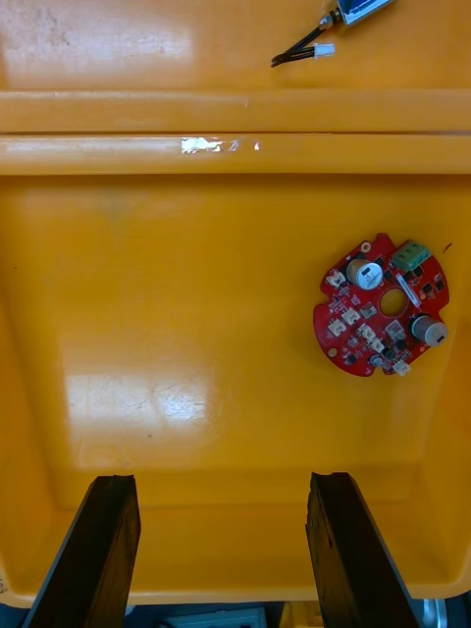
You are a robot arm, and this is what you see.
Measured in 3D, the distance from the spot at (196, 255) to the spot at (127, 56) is 4.4 in.
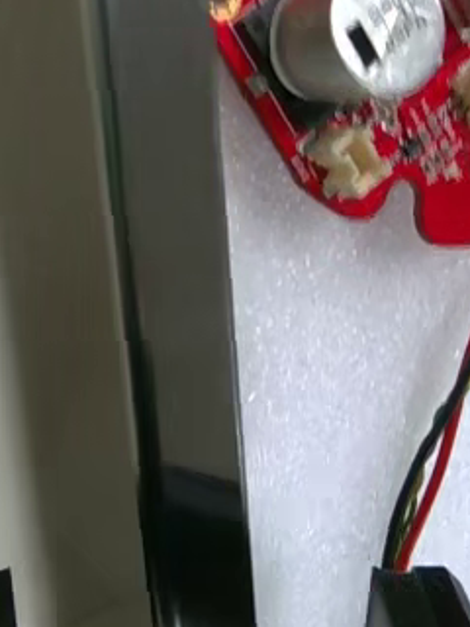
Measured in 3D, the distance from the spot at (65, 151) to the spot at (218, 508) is 1.9 in.
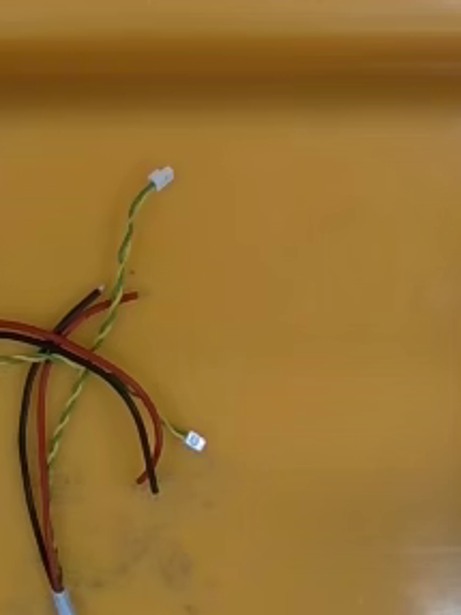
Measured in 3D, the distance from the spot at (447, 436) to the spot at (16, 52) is 6.2 in.
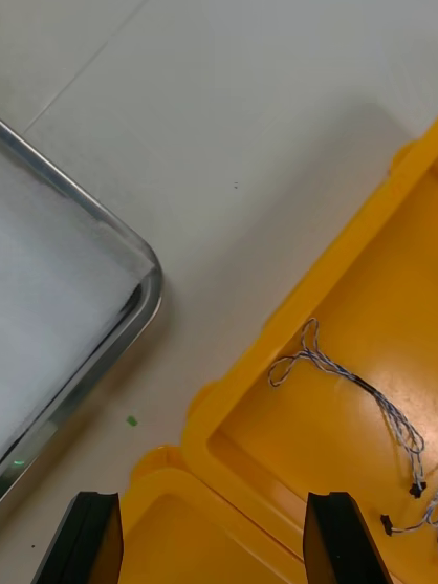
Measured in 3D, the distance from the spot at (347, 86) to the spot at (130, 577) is 15.9 in.
